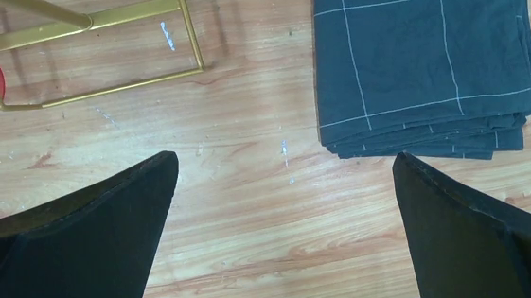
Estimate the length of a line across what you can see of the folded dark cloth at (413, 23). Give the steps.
True span ≈ 19.2 cm
Edge pixels: (314, 26), (529, 21)
Span in pixels = √((529 − 314)² + (26 − 21)²) = 215 px
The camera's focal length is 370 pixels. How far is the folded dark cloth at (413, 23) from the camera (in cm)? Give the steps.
Depth = focal length × true span ÷ span in pixels = 370 × 19.2 ÷ 215 = 33.0 cm
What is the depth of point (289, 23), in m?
0.33
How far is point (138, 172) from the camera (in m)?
0.12
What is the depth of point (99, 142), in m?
0.33
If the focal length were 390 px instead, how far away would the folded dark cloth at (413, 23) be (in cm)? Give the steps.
Depth = focal length × true span ÷ span in pixels = 390 × 19.2 ÷ 215 = 34.8 cm
